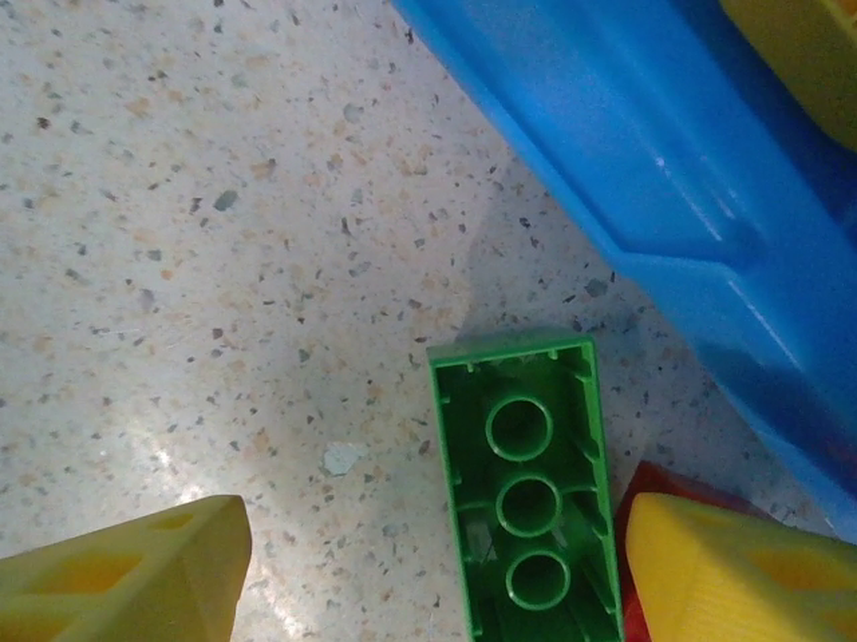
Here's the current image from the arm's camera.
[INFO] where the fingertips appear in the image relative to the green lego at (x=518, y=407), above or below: below
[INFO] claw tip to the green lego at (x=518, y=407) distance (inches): 1.2
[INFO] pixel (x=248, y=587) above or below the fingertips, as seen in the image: below
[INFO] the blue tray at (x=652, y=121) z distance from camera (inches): 2.4
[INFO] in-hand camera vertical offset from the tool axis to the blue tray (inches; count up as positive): +2.6
